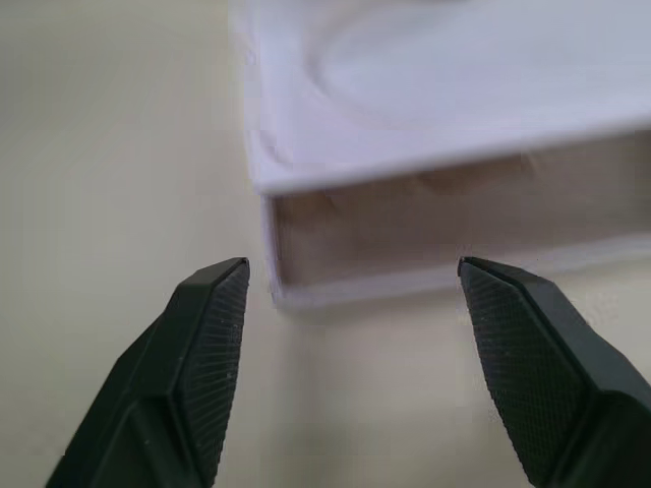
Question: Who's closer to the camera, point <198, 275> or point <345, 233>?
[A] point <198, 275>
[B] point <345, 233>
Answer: [A]

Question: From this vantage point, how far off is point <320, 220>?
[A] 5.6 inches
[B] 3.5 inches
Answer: [A]

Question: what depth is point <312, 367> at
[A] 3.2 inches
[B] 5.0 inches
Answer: [B]

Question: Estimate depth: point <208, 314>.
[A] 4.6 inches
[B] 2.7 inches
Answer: [B]

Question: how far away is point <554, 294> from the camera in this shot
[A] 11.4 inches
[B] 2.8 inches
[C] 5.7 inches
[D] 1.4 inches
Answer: [B]

